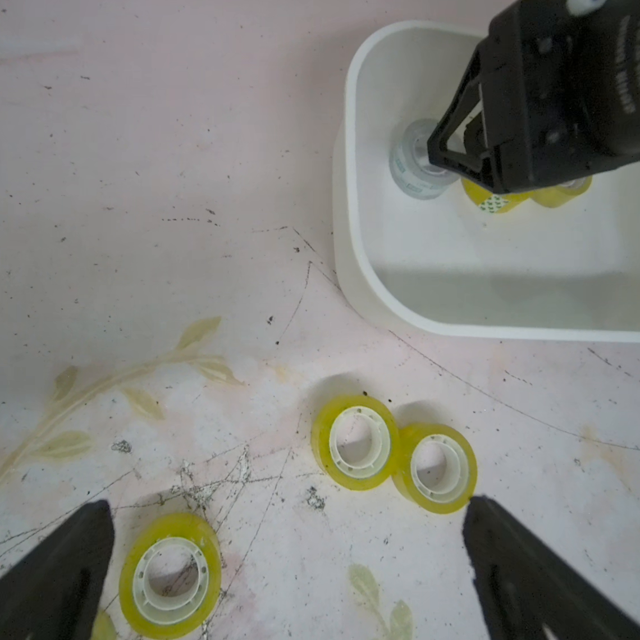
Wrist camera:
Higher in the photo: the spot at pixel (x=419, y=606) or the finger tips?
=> the finger tips
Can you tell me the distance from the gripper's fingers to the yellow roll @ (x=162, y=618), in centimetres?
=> 13.7
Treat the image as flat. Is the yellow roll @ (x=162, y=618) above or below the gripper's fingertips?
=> below
